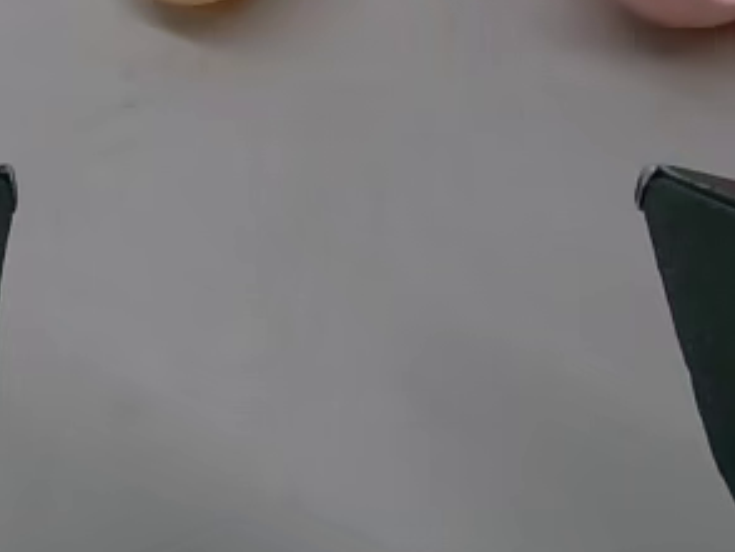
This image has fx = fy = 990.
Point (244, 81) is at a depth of 19.2 cm.
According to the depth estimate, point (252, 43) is 19.8 cm from the camera.
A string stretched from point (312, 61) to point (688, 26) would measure 7.6 cm.
